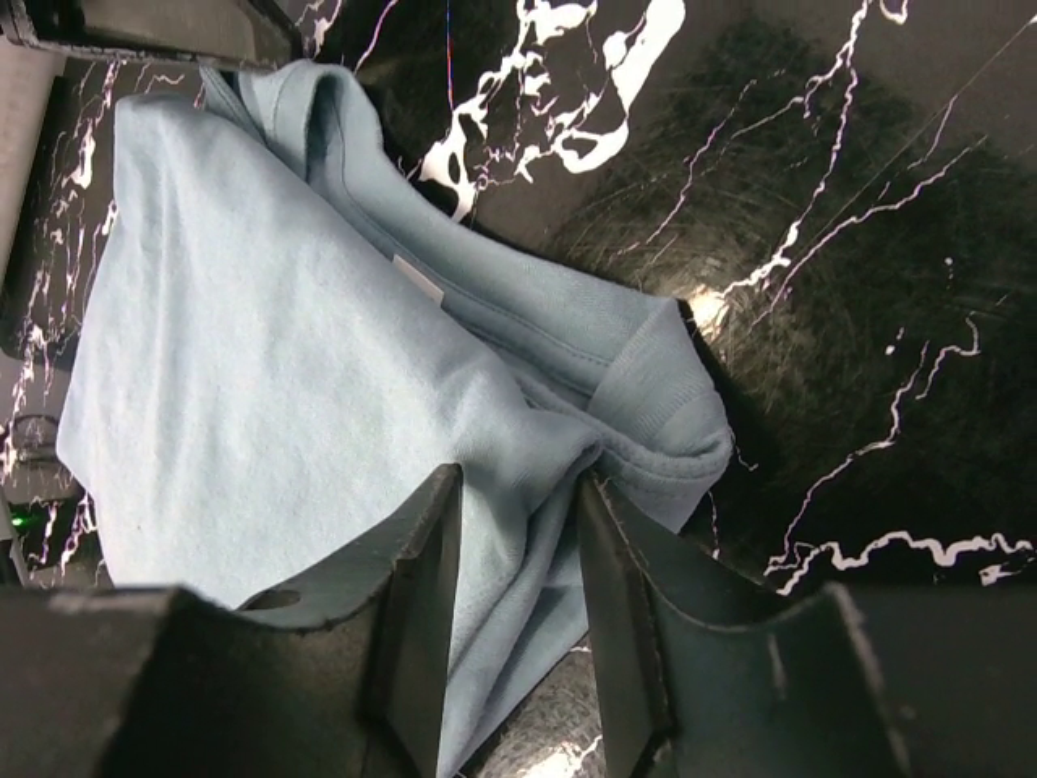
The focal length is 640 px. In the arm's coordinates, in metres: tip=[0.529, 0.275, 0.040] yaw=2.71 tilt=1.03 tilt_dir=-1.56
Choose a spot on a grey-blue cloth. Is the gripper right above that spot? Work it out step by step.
Grey-blue cloth: at (271, 381)
Going straight down, the gripper lands at: (517, 478)
Gap right in the picture: about -0.097 m
Gap up in the picture: about 0.026 m
Picture right, in the arm's axes = (cos(yaw), sin(yaw)) = (cos(2.71), sin(2.71)) = (-0.908, 0.418)
Picture up, in the arm's axes = (-sin(yaw), cos(yaw)) = (-0.418, -0.908)
Move = gap right * picture right + gap up * picture up = -0.097 * (-0.908, 0.418) + 0.026 * (-0.418, -0.908) = (0.077, -0.064) m
New position = tip + move = (0.529, 0.275) + (0.077, -0.064) = (0.606, 0.211) m
Distance to move = sqrt(0.077^2 + (-0.064)^2) = 0.100 m
Lined up (within 0.02 m)? 0.100 >= 0.02, so no
